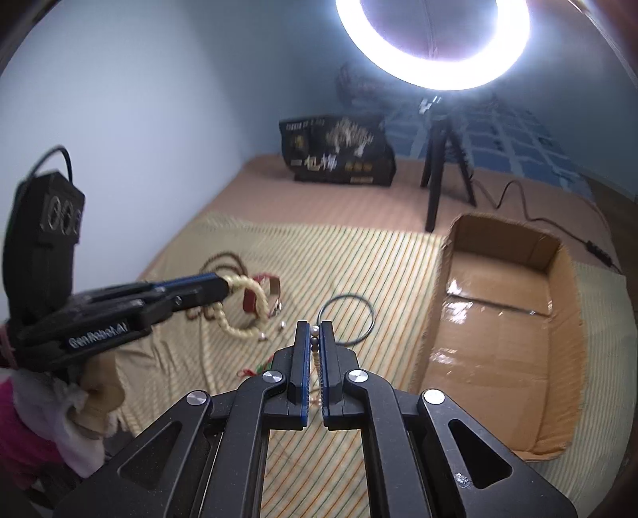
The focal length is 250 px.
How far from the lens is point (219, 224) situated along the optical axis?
505 millimetres

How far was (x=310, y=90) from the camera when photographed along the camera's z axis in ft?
2.673

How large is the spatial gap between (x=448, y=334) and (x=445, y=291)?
0.053m

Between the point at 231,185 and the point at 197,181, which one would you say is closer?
the point at 197,181

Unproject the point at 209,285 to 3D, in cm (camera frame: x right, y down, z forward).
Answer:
(-6.9, 1.4, 15.4)

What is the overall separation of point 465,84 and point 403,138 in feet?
1.504

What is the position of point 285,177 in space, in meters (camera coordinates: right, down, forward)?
(-0.070, -0.216, 0.582)

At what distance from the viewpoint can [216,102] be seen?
1.736 ft

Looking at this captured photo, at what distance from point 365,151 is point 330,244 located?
196 mm

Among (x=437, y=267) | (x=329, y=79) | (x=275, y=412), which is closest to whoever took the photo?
(x=275, y=412)

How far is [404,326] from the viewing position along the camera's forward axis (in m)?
0.257

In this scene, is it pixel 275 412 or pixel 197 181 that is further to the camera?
pixel 197 181

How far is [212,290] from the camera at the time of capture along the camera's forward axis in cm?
15.5

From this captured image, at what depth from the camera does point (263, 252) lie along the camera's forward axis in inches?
15.98

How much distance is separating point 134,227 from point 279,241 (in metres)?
0.361

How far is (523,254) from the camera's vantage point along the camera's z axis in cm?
23.7

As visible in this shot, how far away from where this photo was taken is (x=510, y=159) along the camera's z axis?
0.446m

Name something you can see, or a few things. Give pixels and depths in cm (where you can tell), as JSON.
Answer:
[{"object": "dark bangle", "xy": [347, 323]}, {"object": "red-cord green pendant", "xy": [256, 371]}, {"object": "pearl strand", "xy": [315, 342]}, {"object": "open cardboard box", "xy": [498, 319], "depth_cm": 21.6}]
